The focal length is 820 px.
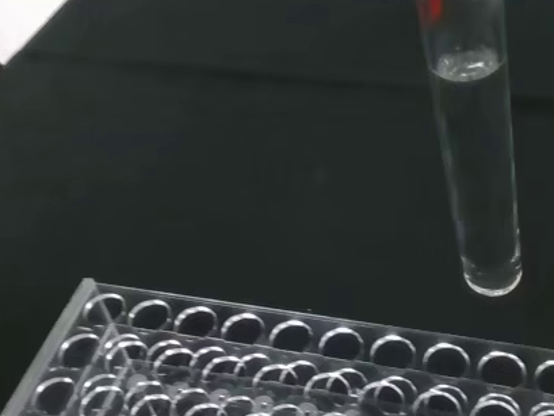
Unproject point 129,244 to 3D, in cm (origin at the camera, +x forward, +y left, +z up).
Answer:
(52.9, 9.2, -2.3)

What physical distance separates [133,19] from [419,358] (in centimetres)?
45.2

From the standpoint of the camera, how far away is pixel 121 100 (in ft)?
2.094

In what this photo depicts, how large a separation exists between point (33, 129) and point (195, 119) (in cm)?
12.0

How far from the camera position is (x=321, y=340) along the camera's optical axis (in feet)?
1.256

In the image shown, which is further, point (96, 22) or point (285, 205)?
point (96, 22)

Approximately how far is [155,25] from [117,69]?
0.214 feet

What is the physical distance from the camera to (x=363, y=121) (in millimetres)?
588

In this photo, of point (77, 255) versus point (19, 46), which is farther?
point (19, 46)

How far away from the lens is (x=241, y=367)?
0.392 meters

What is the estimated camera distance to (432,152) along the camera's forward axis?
55.6 cm

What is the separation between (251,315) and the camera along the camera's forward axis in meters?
0.391

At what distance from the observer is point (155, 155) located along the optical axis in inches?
23.16

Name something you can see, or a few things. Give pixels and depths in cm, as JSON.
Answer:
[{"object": "rack", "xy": [304, 408], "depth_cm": 39.2}]

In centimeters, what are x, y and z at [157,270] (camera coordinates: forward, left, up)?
(51.0, 7.2, -3.8)

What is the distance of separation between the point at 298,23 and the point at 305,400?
1.254 ft

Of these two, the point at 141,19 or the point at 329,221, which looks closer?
the point at 329,221

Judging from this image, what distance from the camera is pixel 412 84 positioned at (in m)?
0.611
